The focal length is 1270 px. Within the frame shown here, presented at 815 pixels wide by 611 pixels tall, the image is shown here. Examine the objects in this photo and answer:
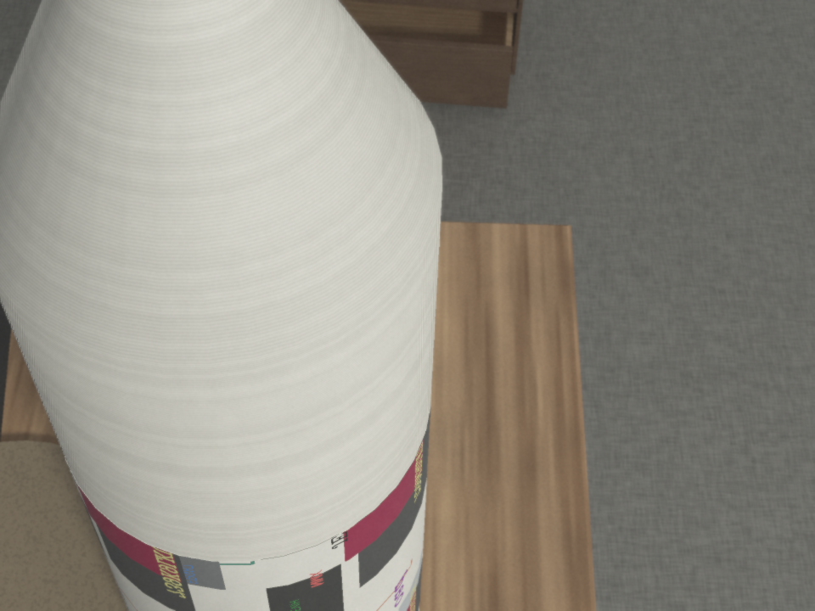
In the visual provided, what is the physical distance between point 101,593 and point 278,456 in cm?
21.5

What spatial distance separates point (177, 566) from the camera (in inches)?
11.08

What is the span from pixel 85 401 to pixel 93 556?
22.1cm

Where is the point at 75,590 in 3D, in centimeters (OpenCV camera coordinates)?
(-11.3, 9.7, 43.0)

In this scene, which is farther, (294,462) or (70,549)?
(70,549)

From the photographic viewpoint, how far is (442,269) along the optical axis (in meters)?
0.520

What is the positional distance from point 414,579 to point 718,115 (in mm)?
1650

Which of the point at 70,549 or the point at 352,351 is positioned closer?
the point at 352,351

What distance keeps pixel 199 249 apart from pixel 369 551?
118mm

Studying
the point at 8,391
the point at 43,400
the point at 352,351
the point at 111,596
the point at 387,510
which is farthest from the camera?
the point at 8,391

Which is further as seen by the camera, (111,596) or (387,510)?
(111,596)

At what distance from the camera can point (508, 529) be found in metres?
0.451

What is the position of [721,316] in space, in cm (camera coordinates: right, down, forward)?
(41.5, 1.4, 167.6)

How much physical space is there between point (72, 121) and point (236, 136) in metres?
0.026

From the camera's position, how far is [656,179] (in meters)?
1.818

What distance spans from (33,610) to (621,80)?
5.381 feet

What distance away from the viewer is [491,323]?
504 millimetres

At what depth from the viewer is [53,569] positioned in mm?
435

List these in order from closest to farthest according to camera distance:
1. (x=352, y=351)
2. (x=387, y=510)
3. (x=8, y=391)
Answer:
(x=352, y=351) < (x=387, y=510) < (x=8, y=391)

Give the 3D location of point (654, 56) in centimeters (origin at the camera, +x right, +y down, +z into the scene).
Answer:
(38.4, -38.8, 197.0)

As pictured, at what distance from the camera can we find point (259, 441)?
0.236m

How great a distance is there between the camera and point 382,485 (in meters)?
0.278

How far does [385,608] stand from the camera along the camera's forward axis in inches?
13.18
